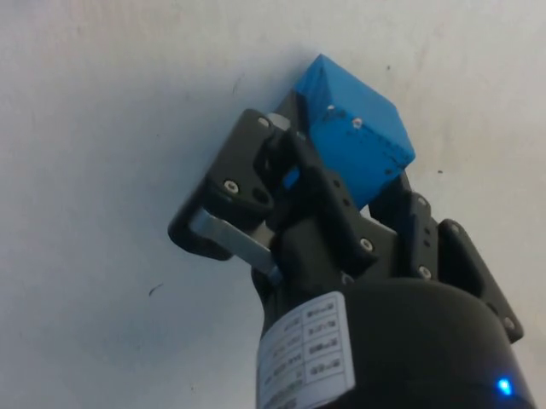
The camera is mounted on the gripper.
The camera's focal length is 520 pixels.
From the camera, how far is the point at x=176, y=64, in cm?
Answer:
27
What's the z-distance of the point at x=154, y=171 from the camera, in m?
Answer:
0.32
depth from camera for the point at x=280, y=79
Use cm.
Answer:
28
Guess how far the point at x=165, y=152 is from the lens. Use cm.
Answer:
31
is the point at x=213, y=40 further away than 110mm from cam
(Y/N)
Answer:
Y
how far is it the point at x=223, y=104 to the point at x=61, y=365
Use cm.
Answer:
28
